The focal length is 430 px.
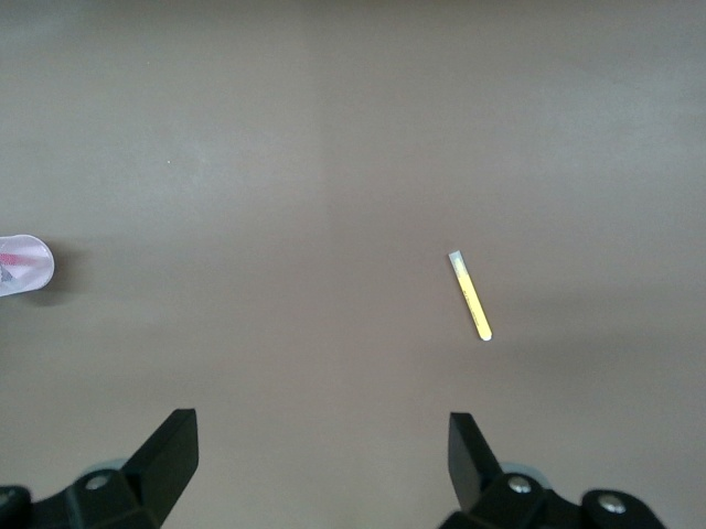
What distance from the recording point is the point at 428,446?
62.6 cm

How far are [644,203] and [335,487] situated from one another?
597 mm

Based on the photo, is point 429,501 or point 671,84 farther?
point 429,501

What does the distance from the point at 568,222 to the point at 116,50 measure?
0.659 meters

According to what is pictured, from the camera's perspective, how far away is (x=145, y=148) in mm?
591

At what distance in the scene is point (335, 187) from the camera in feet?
1.923

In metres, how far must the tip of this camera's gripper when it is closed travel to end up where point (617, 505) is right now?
0.098

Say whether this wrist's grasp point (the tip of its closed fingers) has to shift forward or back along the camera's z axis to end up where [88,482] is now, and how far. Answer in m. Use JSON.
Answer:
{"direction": "back", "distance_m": 0.058}

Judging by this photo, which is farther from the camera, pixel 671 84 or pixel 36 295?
pixel 36 295

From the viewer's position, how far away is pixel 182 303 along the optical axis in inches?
24.26

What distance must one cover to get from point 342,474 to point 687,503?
19.91 inches

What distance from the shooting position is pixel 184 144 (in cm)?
58.8

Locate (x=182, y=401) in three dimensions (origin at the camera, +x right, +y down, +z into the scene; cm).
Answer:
(-25.9, 20.2, 63.4)

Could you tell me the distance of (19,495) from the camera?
10.6cm

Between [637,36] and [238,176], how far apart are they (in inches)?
21.78

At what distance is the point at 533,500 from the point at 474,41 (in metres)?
0.586

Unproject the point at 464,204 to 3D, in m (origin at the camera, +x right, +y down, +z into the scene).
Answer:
(0.149, -0.084, 0.581)

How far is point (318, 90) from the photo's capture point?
0.571 metres

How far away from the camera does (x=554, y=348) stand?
60.0 centimetres

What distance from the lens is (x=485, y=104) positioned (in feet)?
1.849

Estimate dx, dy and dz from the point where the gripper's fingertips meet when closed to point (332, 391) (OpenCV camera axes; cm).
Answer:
(-2.3, 12.4, 45.9)

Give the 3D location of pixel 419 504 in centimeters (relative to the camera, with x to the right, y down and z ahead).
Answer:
(9.6, 35.8, 63.7)

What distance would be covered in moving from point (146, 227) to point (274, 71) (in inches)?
11.12

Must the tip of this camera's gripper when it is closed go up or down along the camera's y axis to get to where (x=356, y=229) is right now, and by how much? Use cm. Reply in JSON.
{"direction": "up", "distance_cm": 11.0}
